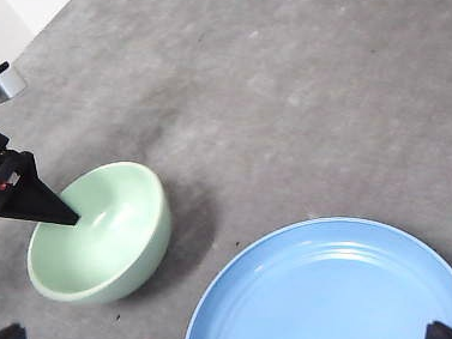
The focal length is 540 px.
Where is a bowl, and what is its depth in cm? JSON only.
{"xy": [100, 259], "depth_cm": 49.9}
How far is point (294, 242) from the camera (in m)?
0.417
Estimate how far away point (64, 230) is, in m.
0.510
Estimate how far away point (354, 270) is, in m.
0.400
